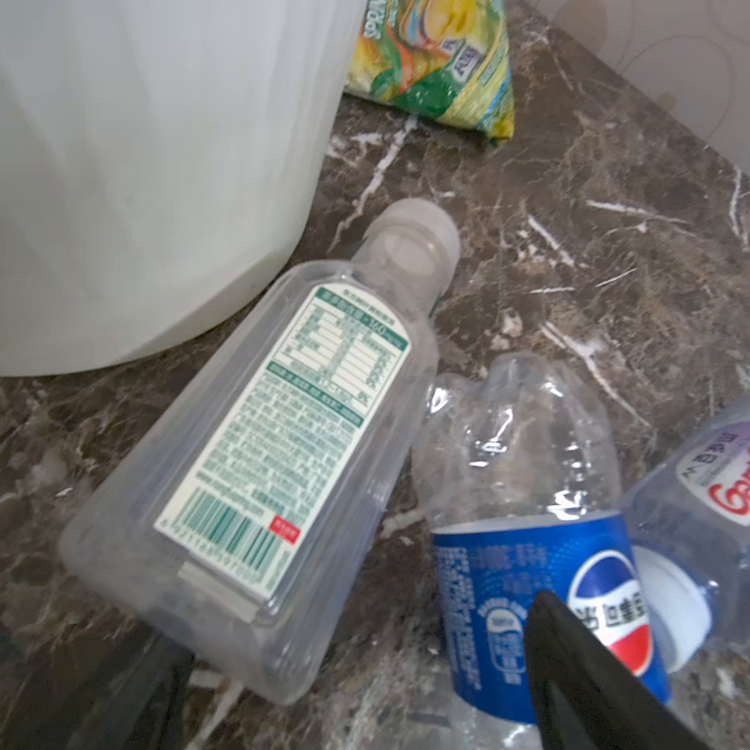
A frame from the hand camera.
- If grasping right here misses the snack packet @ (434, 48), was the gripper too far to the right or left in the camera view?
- Left.
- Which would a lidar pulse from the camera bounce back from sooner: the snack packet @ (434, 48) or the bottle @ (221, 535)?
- The bottle.
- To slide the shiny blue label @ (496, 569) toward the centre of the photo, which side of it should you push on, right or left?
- Right.
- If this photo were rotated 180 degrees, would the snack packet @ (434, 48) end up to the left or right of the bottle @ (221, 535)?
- Left.
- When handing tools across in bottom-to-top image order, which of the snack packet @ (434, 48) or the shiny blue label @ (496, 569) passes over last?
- The snack packet.
